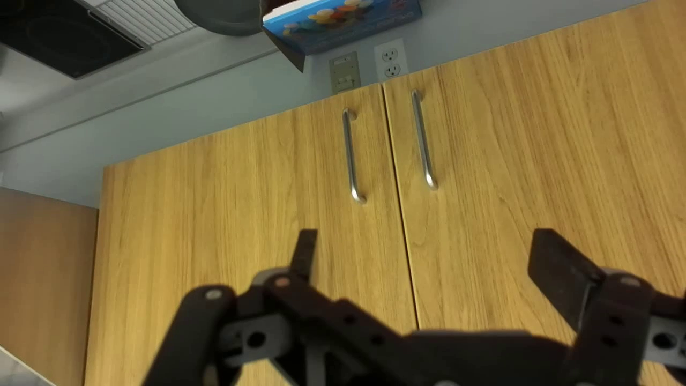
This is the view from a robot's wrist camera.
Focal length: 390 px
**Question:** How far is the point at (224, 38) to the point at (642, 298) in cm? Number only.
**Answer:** 121.8

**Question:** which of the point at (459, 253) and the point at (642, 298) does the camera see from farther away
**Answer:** point at (459, 253)

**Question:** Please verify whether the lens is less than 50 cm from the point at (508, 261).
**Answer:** Yep.

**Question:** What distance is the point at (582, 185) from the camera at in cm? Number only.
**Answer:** 34.3

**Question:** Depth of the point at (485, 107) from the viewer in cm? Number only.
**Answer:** 39.4

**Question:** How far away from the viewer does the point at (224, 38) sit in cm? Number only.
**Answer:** 114.1

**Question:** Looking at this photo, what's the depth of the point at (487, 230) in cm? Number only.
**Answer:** 36.4

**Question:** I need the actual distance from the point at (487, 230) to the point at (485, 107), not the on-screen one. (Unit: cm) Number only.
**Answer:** 12.4

